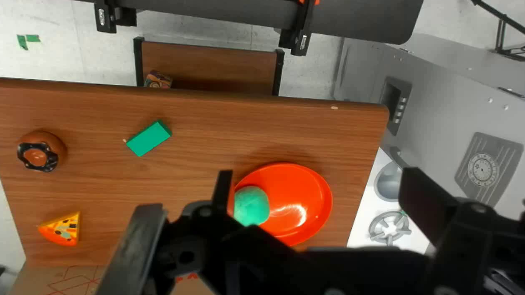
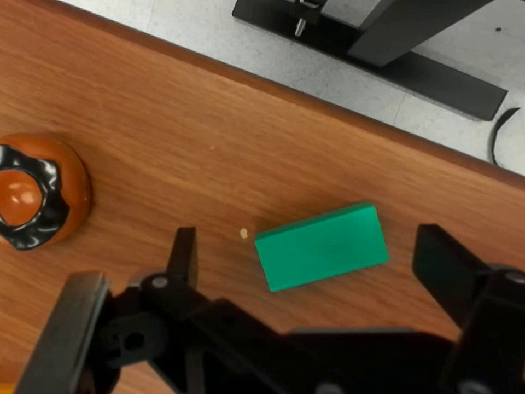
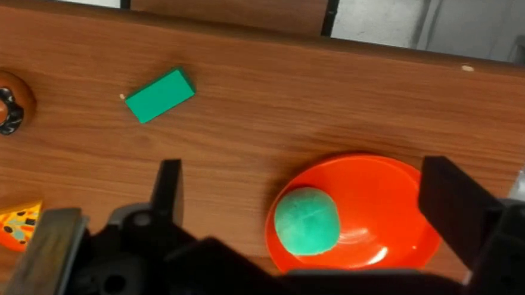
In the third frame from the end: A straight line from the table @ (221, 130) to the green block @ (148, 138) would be 10.5 cm long.
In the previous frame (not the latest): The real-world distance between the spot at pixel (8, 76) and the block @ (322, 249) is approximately 18.8 cm.
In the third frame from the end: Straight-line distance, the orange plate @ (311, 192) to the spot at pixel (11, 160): 46.7 cm.
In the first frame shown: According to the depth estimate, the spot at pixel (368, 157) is 51.1 cm from the camera.
